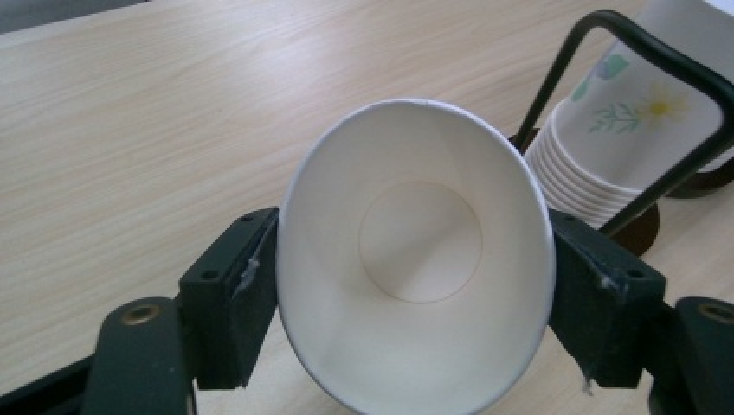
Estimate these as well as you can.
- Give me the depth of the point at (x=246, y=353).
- 7.4 centimeters
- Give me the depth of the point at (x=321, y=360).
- 8.7 centimeters
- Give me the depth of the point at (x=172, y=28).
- 32.1 centimeters
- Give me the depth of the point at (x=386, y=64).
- 31.3 centimeters
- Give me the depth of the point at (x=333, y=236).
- 10.7 centimeters
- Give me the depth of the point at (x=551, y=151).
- 20.1 centimeters
